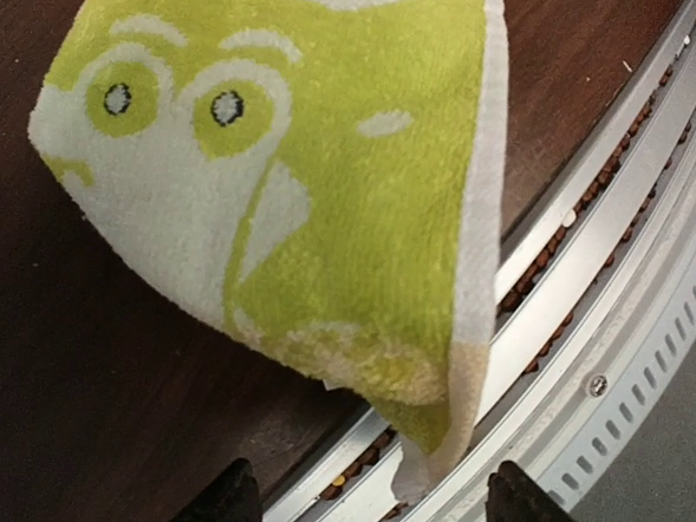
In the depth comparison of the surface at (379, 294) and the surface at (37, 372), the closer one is the surface at (379, 294).
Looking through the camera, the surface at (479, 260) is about 6 cm away.
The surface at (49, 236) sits 12 cm from the camera.
